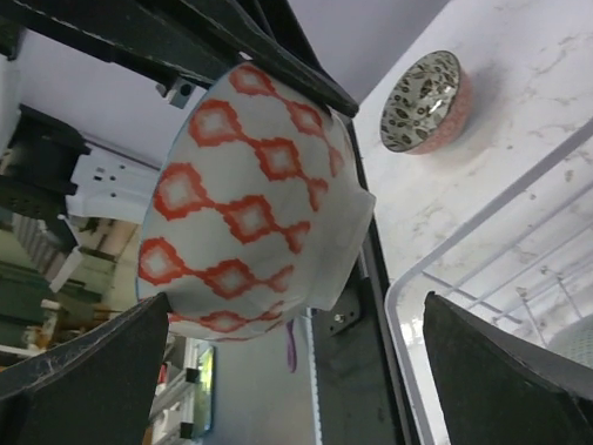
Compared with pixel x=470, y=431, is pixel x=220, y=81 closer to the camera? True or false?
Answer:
False.
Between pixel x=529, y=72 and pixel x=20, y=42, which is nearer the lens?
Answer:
Pixel x=20, y=42.
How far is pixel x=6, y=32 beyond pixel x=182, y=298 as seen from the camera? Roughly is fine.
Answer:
13 centimeters.
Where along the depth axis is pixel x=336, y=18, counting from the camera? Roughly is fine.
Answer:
69 centimeters.
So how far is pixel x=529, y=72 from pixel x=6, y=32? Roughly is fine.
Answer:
44 centimeters.
